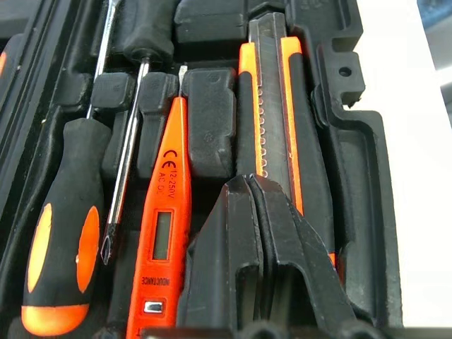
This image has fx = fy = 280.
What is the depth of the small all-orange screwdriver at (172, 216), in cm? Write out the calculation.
Physical size ≈ 1.7 cm
Edges: (143, 212), (190, 219)
Size in the image = √((190 - 143)² + (219 - 212)²) = 48 px
Distance = focal length × physical size / size in the image = 280 × 1.7 / 48 = 9.9 cm
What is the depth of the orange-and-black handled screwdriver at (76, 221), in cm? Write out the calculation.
Physical size ≈ 2.2 cm
Edges: (39, 217), (99, 225)
Size in the image = √((99 - 39)² + (225 - 217)²) = 61 px
Distance = focal length × physical size / size in the image = 280 × 2.2 / 61 = 10.1 cm
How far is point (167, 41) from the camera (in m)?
0.136
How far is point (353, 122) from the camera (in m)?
0.104
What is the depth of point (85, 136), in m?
0.117
